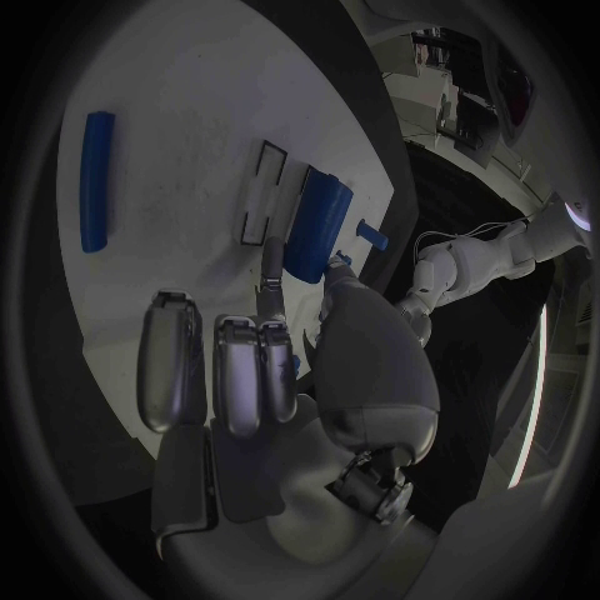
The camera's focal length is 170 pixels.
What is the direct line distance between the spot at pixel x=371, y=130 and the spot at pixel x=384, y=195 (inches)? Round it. Just about 4 in.
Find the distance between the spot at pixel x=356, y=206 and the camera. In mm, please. The spot at pixel x=356, y=206 sits about 195 mm away.
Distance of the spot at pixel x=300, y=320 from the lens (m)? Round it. 0.24 m.
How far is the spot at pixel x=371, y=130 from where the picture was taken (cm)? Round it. It's about 15 cm away.
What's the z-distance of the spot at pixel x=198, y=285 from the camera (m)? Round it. Depth: 0.11 m.
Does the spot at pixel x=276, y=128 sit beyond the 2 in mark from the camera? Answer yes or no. Yes
